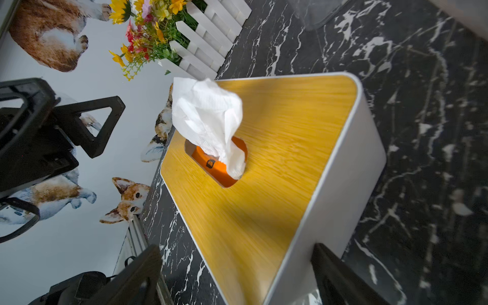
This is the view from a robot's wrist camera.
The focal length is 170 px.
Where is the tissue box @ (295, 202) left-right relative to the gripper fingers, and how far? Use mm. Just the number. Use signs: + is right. 28
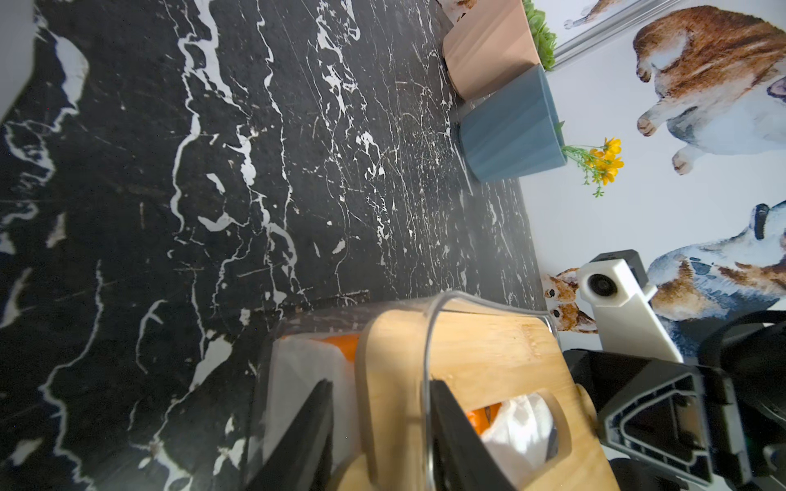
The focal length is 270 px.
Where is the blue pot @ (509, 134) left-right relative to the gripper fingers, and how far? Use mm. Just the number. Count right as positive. 168
